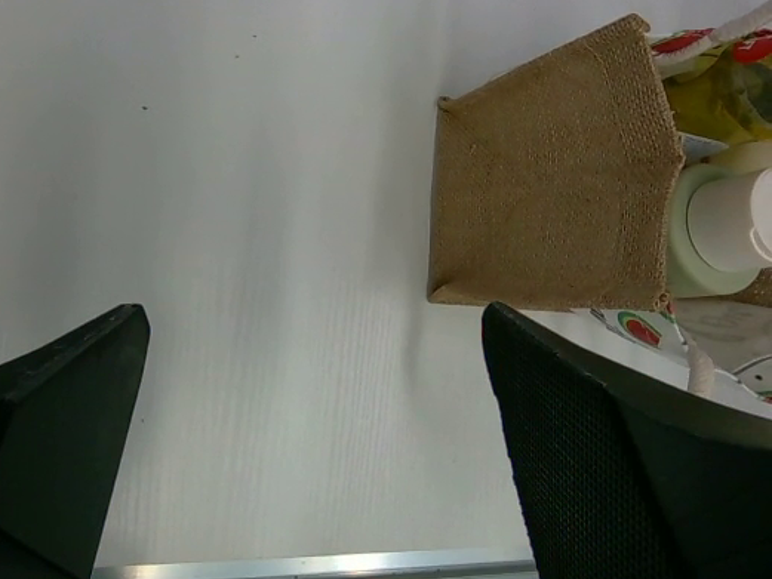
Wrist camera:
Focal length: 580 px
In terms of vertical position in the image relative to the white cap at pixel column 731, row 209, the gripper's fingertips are further down.
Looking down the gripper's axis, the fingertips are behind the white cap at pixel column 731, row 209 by 11.2 cm.
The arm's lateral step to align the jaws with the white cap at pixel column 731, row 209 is 20.4 cm right.
